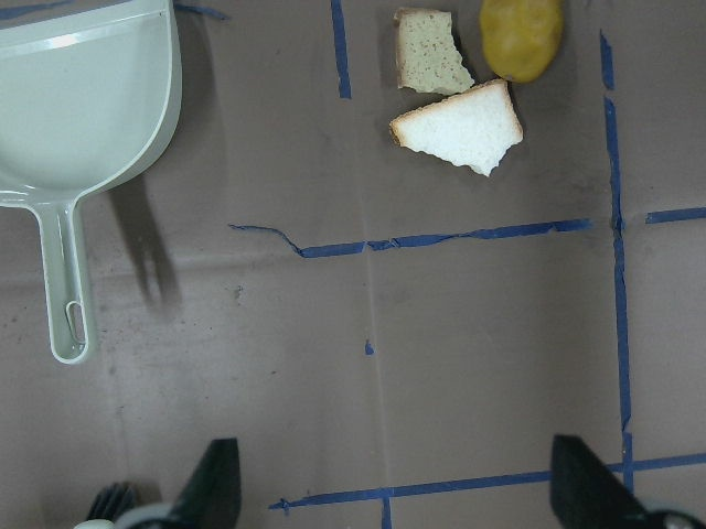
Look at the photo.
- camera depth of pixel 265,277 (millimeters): 474
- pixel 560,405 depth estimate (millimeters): 490
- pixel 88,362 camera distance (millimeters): 480
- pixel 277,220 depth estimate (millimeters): 470
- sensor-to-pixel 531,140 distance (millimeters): 466
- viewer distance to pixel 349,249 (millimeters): 473
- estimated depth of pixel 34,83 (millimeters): 452
